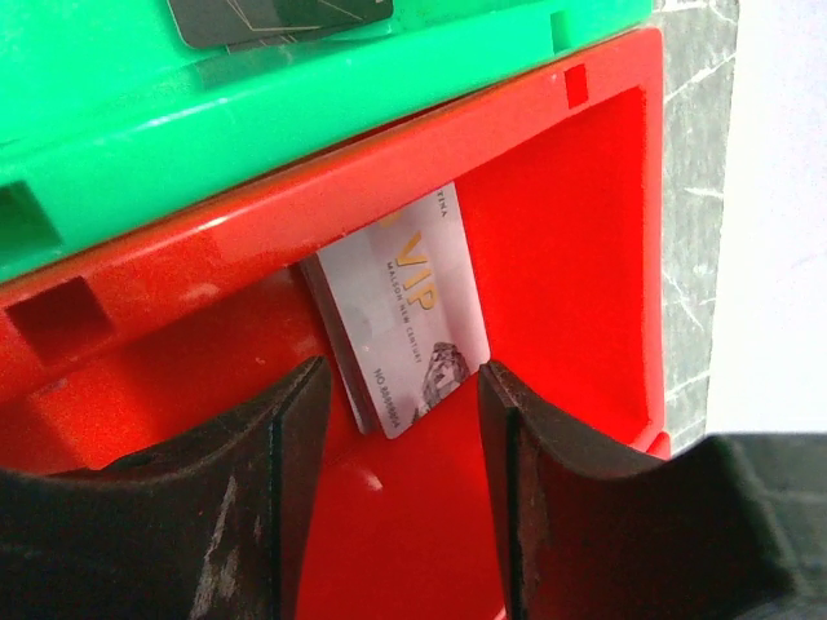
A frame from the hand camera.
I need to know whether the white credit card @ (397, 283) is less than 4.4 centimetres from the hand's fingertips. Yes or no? yes
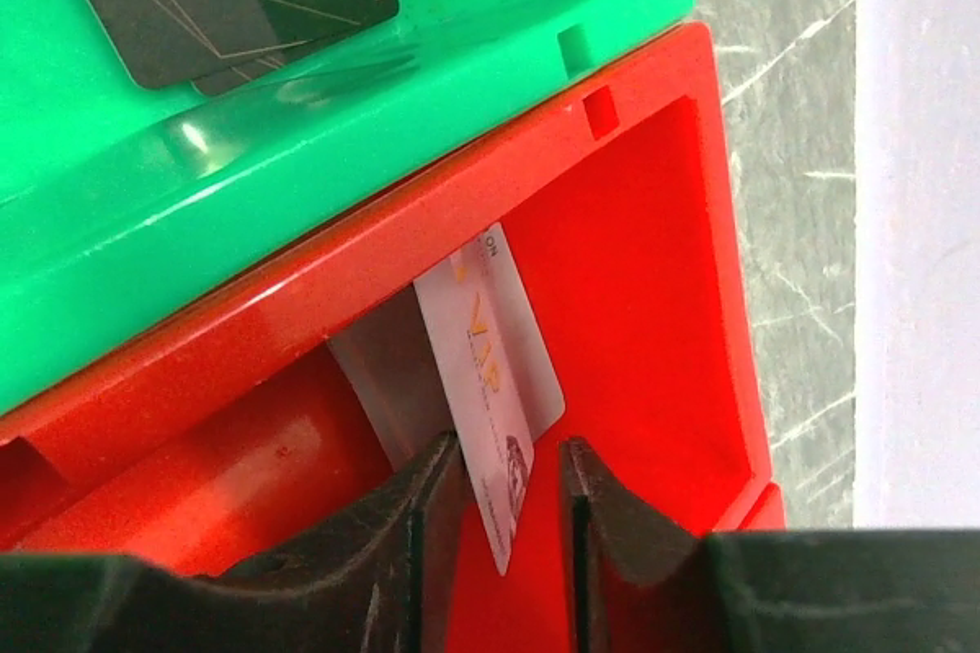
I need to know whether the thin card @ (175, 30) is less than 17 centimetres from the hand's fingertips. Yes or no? yes
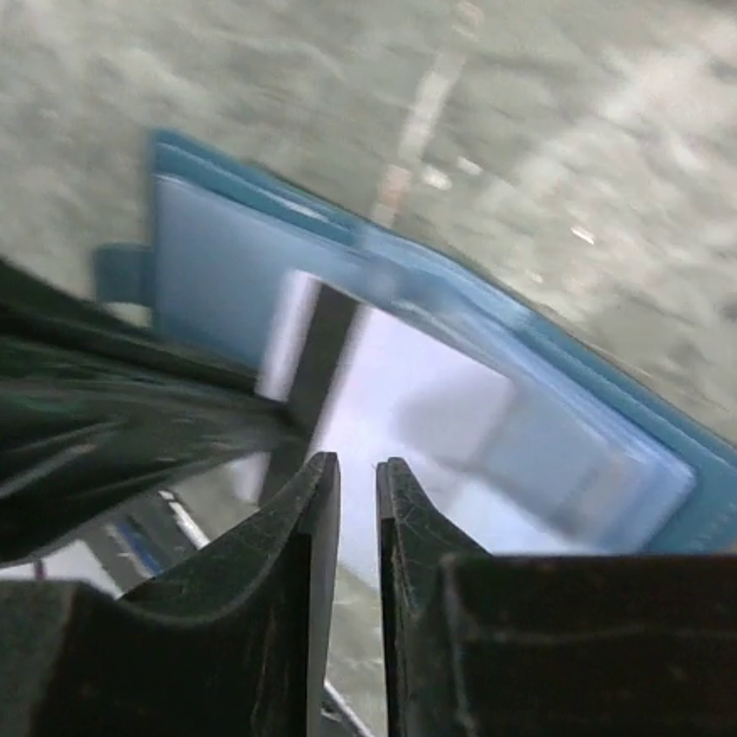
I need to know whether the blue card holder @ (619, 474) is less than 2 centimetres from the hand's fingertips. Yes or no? no
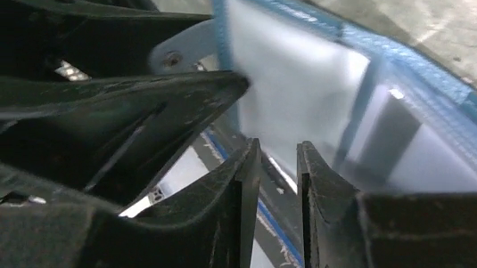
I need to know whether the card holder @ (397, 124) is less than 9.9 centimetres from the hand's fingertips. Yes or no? yes
